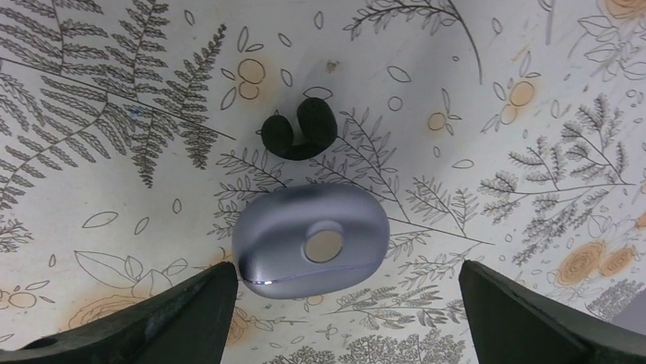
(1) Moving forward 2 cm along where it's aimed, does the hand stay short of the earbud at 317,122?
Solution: Yes
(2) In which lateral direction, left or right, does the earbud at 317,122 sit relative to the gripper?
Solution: From what I can see, left.
